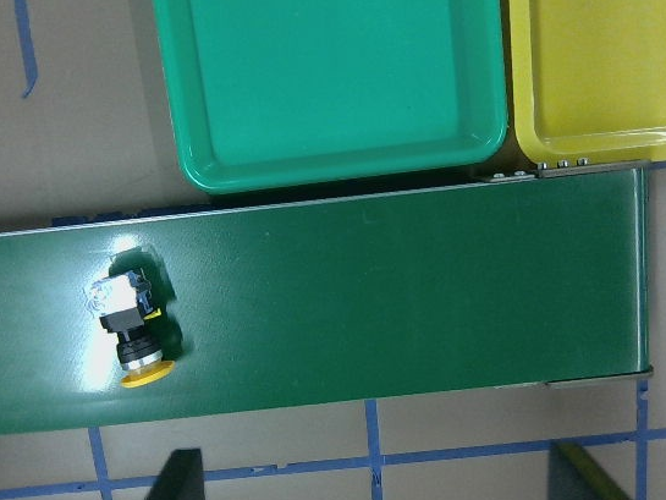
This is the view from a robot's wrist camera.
### Relative to the claw's center line in the wrist camera, how far up or down is the green tray @ column 315, row 70?
[A] 6.6 inches up
[B] 6.6 inches down
A

### If the end effector travels 6 inches straight along where it's pointed, does it stop short of the green tray @ column 315, row 70?
[A] No
[B] Yes
B

